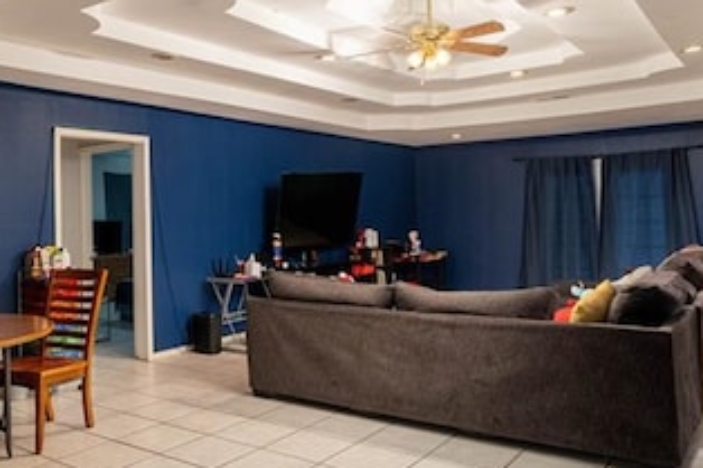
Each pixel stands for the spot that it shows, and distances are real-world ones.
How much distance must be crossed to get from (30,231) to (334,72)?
3.14 metres

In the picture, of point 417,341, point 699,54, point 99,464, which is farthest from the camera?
point 699,54

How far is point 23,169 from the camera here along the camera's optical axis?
181 inches

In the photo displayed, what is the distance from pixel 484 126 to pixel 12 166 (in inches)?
211

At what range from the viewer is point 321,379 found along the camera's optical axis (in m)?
4.16

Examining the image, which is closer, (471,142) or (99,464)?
(99,464)

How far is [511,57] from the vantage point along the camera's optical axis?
6.03m

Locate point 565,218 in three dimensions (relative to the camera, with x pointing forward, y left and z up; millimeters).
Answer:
(8599, -2663, 223)

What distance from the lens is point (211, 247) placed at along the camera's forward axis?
626 centimetres

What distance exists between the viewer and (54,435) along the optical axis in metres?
3.59

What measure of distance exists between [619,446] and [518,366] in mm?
568

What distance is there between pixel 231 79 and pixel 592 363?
3.74 meters

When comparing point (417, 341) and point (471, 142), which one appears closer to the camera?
point (417, 341)

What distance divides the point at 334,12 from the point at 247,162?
2.55 m

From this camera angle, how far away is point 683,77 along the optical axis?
626 centimetres

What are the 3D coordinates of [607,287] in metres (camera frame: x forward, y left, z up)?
(3.65, -1.34, -0.28)

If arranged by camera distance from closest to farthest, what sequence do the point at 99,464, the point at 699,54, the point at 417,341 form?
the point at 99,464, the point at 417,341, the point at 699,54

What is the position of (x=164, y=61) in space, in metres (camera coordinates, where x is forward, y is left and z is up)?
(4.78, 1.50, 1.37)

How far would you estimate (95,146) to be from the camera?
6549mm

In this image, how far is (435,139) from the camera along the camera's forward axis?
8863 millimetres

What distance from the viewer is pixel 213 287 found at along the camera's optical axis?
6.29 meters

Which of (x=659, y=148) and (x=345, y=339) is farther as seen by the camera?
(x=659, y=148)

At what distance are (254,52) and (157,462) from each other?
11.0ft
